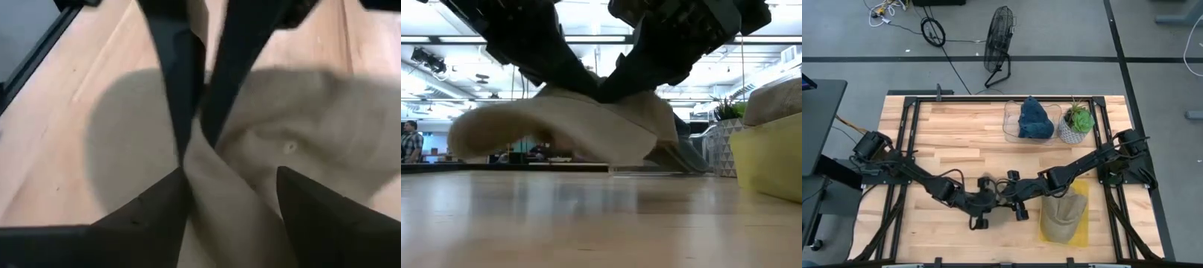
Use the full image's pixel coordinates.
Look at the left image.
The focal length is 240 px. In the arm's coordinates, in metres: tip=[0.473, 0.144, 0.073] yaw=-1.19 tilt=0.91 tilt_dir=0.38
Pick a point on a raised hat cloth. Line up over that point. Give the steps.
Raised hat cloth: pixel (222, 216)
Where the gripper would land: (227, 218)
Error right in the picture: about -0.007 m
Error up in the picture: about -0.020 m
Picture right, in the arm's axes = (cos(yaw), sin(yaw)) = (cos(-1.19), sin(-1.19)) = (0.372, -0.928)
Picture up, in the arm's axes = (-sin(yaw), cos(yaw)) = (0.928, 0.372)
Move = error right * picture right + error up * picture up = -0.007 * (0.372, -0.928) + (-0.020) * (0.928, 0.372) = (-0.021, -0.001) m
Target = tip + move = (0.473, 0.144) + (-0.021, -0.001) = (0.452, 0.143) m
Length of the move = sqrt((-0.021)^2 + (-0.001)^2) = 0.021 m
Lined up already (within 0.02 m)? 0.021 >= 0.02, so no
